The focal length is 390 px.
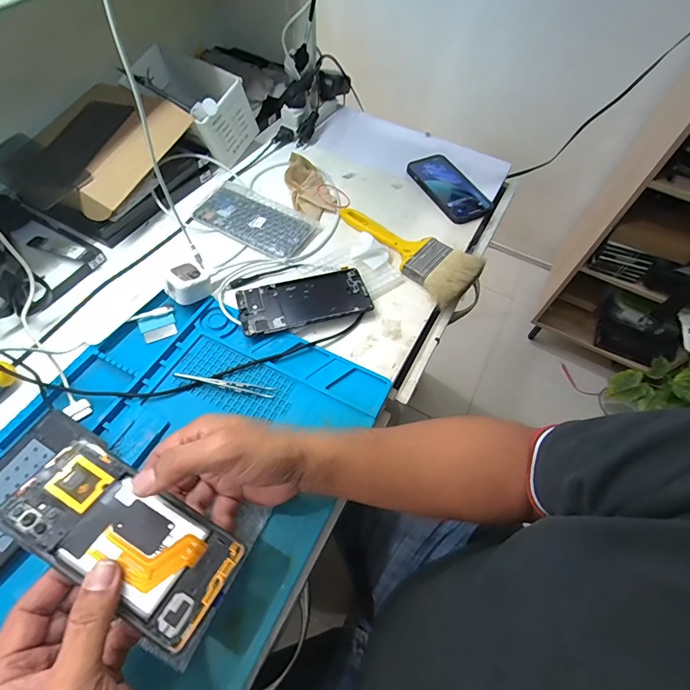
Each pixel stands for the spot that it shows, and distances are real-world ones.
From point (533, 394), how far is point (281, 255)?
1058 millimetres

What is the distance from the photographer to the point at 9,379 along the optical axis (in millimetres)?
408

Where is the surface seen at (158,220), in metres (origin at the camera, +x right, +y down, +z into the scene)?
(-0.274, -0.183, 0.580)

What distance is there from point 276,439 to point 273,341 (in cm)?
18.5

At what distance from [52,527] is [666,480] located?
1.308ft

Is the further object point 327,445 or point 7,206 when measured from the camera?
point 7,206

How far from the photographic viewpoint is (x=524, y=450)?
0.363m

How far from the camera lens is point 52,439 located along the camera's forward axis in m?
0.371

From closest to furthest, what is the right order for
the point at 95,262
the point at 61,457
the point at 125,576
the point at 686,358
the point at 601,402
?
the point at 125,576, the point at 61,457, the point at 95,262, the point at 686,358, the point at 601,402

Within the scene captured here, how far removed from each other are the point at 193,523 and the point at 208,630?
100 millimetres

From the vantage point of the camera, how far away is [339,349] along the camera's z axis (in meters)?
0.469

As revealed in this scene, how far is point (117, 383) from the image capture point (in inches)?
16.57

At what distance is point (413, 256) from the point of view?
534 millimetres

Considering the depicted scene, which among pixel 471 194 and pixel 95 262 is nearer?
pixel 95 262

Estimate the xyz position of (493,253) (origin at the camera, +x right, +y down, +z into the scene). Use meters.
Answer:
(0.606, -0.374, 1.611)

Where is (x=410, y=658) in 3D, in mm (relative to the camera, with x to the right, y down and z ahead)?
(51, 247, 311)

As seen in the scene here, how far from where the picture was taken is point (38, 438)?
0.371m

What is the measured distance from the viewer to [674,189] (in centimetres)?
83.3

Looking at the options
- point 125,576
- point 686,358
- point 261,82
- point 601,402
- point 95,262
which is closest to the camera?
point 125,576

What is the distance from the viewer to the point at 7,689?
0.731 ft

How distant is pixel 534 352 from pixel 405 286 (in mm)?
1020

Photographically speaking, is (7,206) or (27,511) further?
(7,206)

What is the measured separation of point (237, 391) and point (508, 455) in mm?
279
